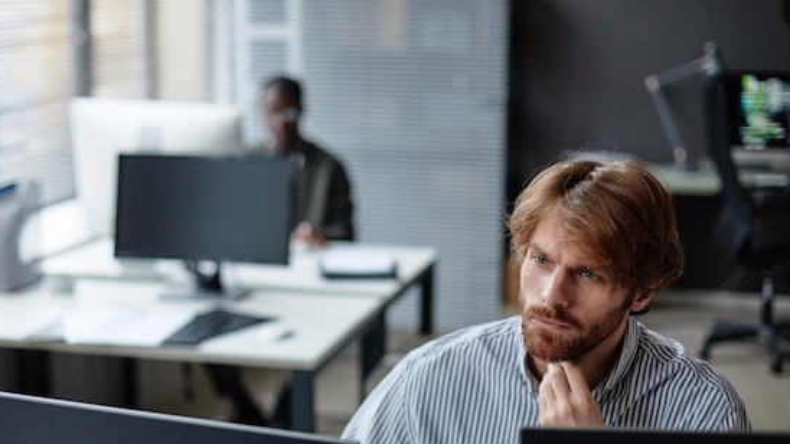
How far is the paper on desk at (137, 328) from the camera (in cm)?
355.9
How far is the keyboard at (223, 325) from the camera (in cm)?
356.6
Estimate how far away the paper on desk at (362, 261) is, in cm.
409.8
